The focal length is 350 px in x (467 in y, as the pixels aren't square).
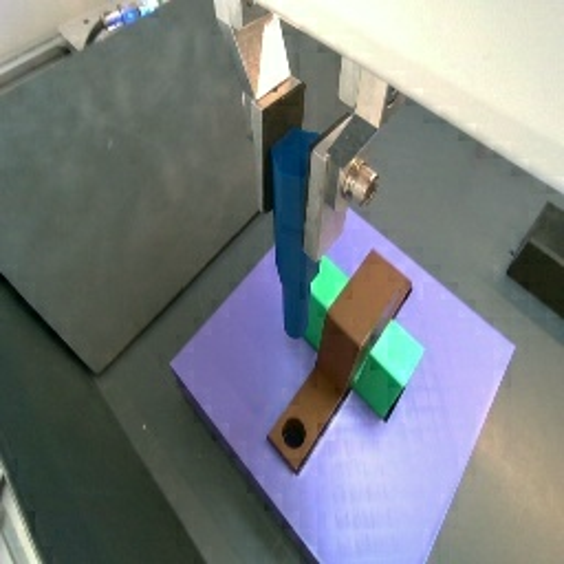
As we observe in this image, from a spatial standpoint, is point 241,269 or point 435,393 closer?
point 435,393

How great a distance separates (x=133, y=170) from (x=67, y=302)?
12.0 centimetres

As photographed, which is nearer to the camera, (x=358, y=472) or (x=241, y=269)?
(x=358, y=472)

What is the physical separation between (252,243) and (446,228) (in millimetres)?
259

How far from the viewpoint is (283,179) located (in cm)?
14.0

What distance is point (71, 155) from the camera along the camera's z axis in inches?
13.01

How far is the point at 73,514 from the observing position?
203 mm

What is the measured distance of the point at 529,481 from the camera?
0.323 m

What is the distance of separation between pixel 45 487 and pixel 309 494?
17.7cm

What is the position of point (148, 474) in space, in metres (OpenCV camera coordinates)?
(-0.117, 0.132, 0.317)

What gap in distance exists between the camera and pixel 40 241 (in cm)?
32.0

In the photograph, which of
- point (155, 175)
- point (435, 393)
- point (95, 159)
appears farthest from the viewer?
point (155, 175)

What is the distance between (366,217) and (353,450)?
0.256 m

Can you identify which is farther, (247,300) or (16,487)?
(247,300)

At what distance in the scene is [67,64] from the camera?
1.067 feet

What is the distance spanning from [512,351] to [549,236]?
19.1 centimetres

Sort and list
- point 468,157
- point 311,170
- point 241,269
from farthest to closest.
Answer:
point 468,157 → point 241,269 → point 311,170

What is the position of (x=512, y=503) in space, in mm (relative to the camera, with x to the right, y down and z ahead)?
(218, 151, 314)

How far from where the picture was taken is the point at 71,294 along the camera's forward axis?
13.26 inches

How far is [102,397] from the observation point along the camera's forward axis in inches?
13.70

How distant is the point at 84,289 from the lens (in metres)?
0.343

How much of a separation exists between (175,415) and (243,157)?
24.5cm

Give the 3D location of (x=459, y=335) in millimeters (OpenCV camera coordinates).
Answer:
(176, 37, 328)
